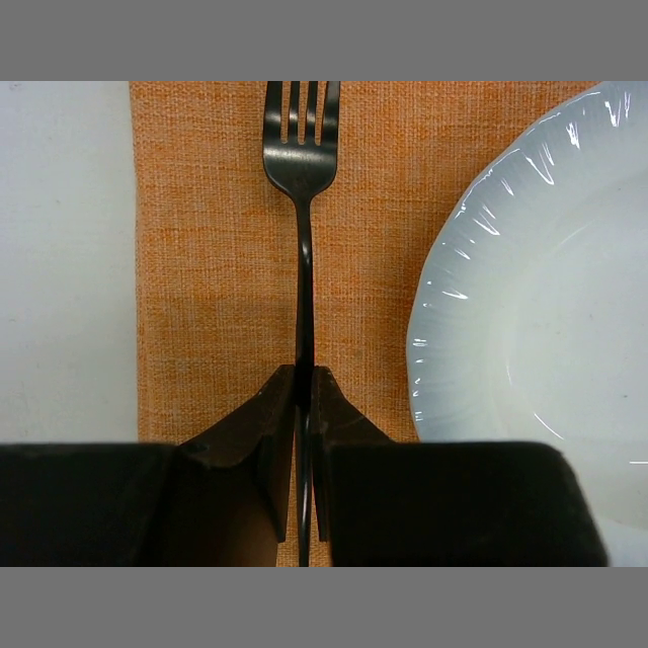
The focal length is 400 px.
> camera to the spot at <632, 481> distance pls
15.6 centimetres
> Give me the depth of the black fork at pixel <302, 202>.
14.6 centimetres
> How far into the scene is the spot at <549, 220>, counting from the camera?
13.2 centimetres
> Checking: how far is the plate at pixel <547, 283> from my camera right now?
14.4 centimetres
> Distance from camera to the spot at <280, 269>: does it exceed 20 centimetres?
nope
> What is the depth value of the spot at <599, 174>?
12.7 centimetres
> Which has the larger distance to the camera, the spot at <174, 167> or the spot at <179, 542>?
the spot at <174, 167>
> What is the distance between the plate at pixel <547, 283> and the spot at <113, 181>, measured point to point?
19.0 centimetres
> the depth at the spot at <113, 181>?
18.0 centimetres
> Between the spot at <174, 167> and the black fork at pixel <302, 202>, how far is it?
5.7 centimetres
